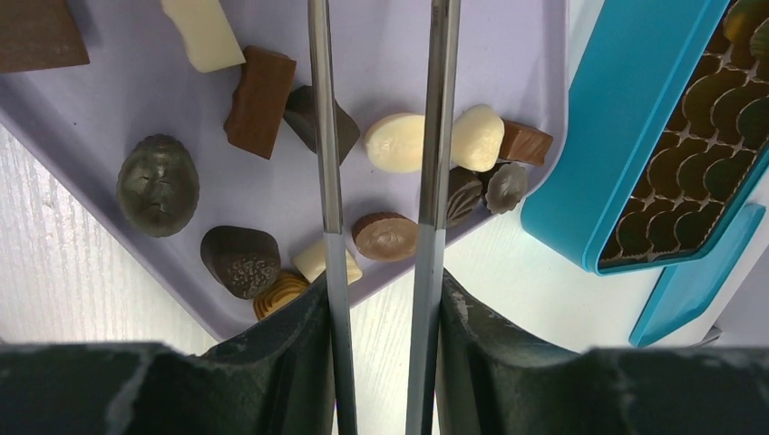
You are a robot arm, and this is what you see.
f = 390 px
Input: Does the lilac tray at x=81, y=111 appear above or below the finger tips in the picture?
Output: Above
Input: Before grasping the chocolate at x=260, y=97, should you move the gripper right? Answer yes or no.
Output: No
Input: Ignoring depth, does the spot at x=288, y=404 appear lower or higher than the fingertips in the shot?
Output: Lower
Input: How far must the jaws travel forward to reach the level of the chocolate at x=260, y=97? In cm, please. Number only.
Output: 3.7
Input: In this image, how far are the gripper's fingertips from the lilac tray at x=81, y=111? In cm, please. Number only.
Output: 11.4
